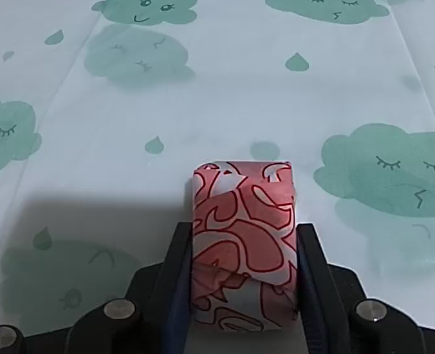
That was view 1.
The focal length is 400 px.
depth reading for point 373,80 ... 175mm
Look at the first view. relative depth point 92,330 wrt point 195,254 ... -34mm
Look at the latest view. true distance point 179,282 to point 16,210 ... 87mm
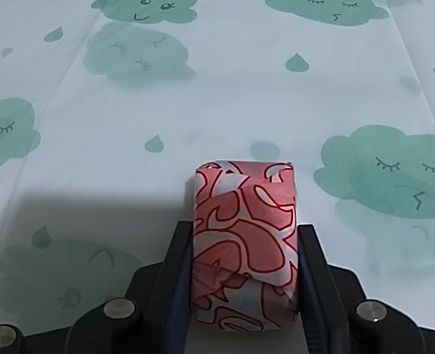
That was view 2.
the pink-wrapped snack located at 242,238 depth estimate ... 107mm
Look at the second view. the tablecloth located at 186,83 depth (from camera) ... 177mm
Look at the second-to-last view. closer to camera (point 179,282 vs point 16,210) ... point 179,282
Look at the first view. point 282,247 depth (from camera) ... 106mm
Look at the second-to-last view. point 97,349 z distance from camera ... 69mm
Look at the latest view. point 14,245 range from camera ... 133mm
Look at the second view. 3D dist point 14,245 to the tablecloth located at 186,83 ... 102mm
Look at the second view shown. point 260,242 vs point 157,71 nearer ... point 260,242
